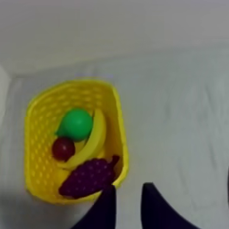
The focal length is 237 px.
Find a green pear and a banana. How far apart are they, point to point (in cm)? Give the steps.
Green pear: pixel (75, 123), depth ≈ 48.0 cm
Banana: pixel (95, 137), depth ≈ 47.7 cm
Difference in the image plane ≈ 4.9 cm
Depth difference = 48.0 - 47.7 = 0.3 cm
Distance = sqrt(difference in the image plane^2 + depth difference^2) = sqrt(4.9^2 + 0.3^2) = 4.9 cm
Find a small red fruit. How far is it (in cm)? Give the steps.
Location: (63, 148)
Opposite edges: (51, 149), (75, 149)
Apparent span = 75 - 51 = 24 px
Real span ≈ 4.9 cm
Depth = focal length * real span / apparent span = 237 * 4.9 / 24 = 48.4 cm
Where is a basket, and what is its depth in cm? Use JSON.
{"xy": [40, 116], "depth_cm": 46.3}
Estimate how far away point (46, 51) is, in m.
0.593
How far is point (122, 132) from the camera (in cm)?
43.0
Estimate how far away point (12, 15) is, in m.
0.476
